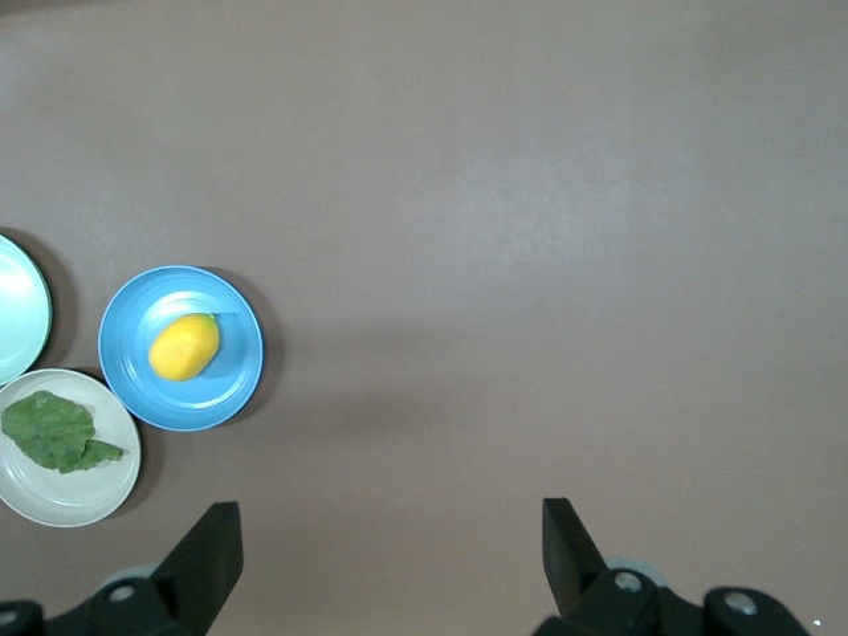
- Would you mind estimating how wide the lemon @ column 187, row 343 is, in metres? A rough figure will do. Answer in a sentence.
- The lemon @ column 187, row 343 is approximately 0.06 m in width.
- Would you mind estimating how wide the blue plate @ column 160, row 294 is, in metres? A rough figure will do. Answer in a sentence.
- The blue plate @ column 160, row 294 is approximately 0.20 m in width.
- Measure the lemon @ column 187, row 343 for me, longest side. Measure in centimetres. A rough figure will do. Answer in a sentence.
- End to end, the lemon @ column 187, row 343 spans about 9 cm.
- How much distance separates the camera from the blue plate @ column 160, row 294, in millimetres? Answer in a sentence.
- The blue plate @ column 160, row 294 has a depth from the camera of 612 mm.
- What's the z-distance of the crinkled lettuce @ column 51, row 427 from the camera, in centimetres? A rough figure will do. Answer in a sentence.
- The distance from the camera to the crinkled lettuce @ column 51, row 427 is 62 cm.
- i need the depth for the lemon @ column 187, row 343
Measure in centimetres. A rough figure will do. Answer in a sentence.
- Relative to the camera, the lemon @ column 187, row 343 sits at a depth of 56 cm.
